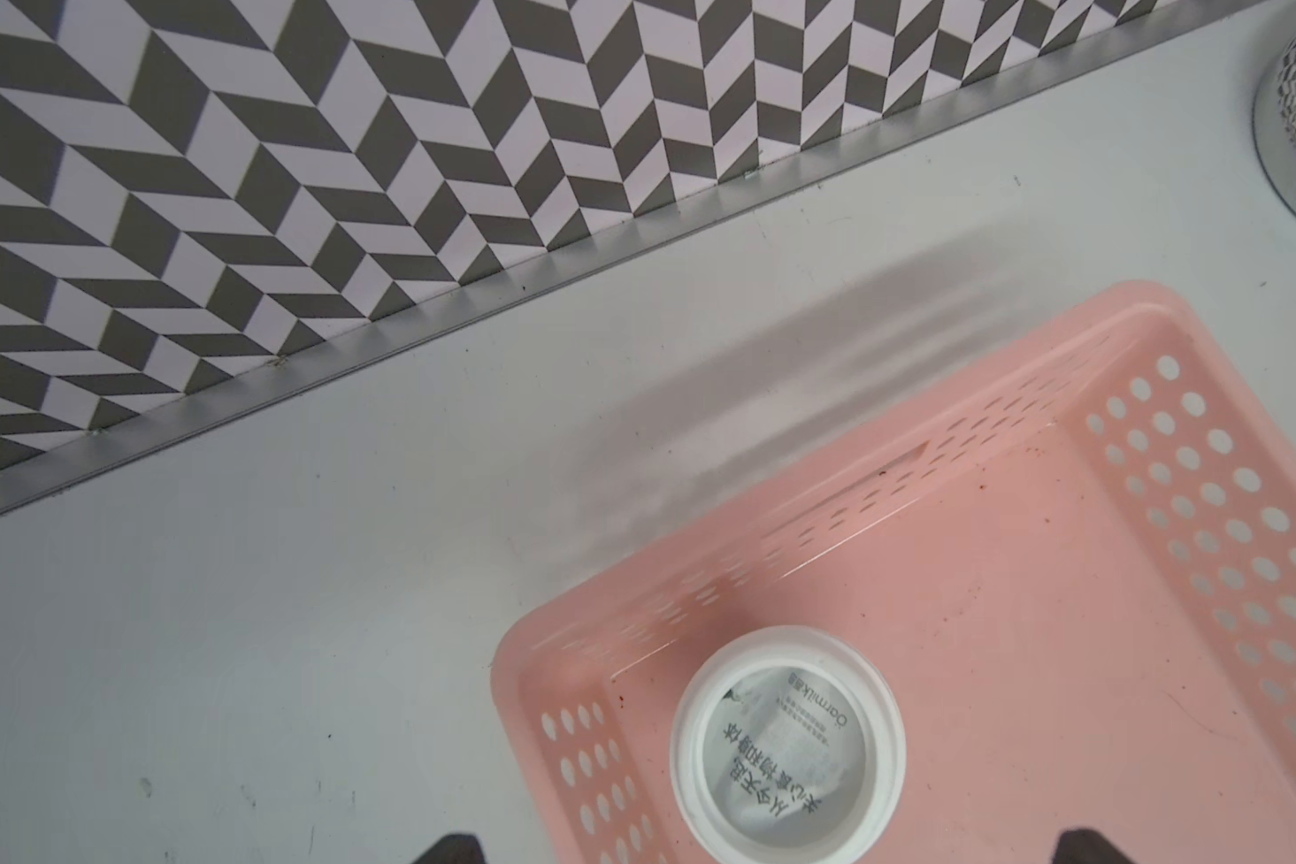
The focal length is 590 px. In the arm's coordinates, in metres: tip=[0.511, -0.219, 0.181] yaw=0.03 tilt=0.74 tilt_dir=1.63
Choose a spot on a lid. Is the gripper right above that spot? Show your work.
Lid: at (785, 764)
Going straight down, the gripper lands at: (743, 767)
Offset right in the image ≈ 0.013 m
Offset up in the image ≈ 0.002 m
Image right, in the arm's axes = (cos(yaw), sin(yaw)) = (cos(0.03), sin(0.03)) = (1.000, 0.030)
Image up, in the arm's axes = (-sin(yaw), cos(yaw)) = (-0.030, 1.000)
Move = offset right * image right + offset up * image up = 0.013 * (1.000, 0.030) + 0.002 * (-0.030, 1.000) = (0.013, 0.002) m
Goal = tip + move = (0.511, -0.219) + (0.013, 0.002) = (0.524, -0.217) m
Distance to move = sqrt(0.013^2 + 0.002^2) = 0.013 m
Lined up (within 0.02 m)? 0.013 < 0.02, so yes
